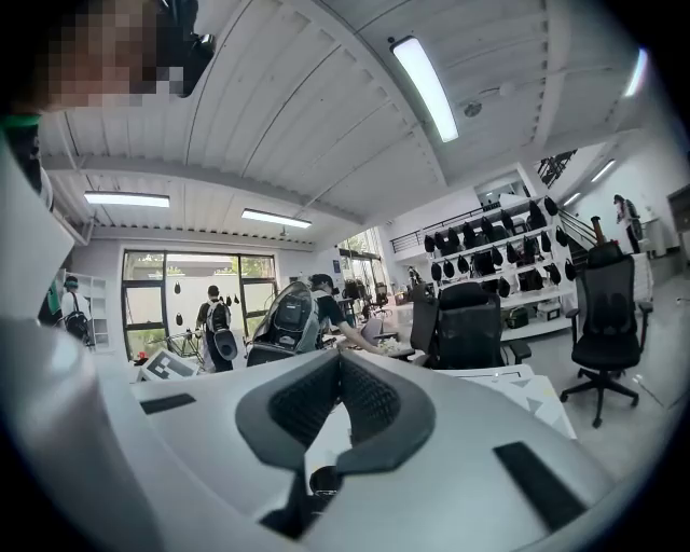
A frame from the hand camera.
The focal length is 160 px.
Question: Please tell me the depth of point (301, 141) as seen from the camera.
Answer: 5.1 ft

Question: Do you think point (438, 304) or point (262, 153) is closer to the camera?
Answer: point (438, 304)

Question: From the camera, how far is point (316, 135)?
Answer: 4.9 ft

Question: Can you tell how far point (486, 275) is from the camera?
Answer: 5.9 ft

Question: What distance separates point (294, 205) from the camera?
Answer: 8.2 ft

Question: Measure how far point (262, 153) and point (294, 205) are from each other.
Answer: 3.3 ft

